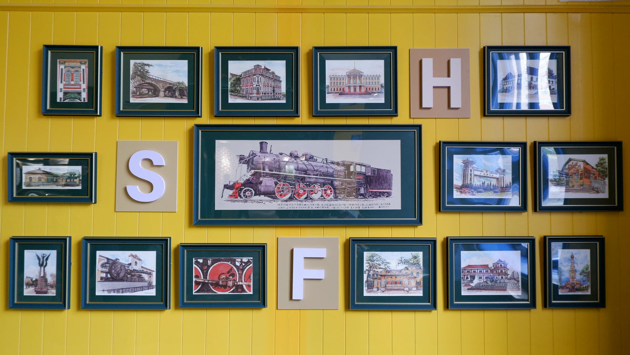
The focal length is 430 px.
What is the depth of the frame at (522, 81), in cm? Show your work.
Edge pixels: (484, 81), (570, 81)
Physical span ≈ 36.1 cm
Span in the image = 570 − 484 = 86 px
Depth = focal length × physical span ÷ span in the image = 430 × 36.1 ÷ 86 = 180.5 cm
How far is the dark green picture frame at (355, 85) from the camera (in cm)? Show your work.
Edge pixels: (312, 81), (397, 81)
Physical span ≈ 35.2 cm
Span in the image = 397 − 312 = 85 px
Depth = focal length × physical span ÷ span in the image = 430 × 35.2 ÷ 85 = 178.1 cm
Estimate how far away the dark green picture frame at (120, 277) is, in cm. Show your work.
Edge pixels: (81, 274), (170, 274)
Physical span ≈ 40.9 cm
Span in the image = 170 − 81 = 89 px
Depth = focal length × physical span ÷ span in the image = 430 × 40.9 ÷ 89 = 197.6 cm
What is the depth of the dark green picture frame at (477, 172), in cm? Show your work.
Edge pixels: (439, 176), (527, 176)
Physical span ≈ 36.1 cm
Span in the image = 527 − 439 = 88 px
Depth = focal length × physical span ÷ span in the image = 430 × 36.1 ÷ 88 = 176.4 cm
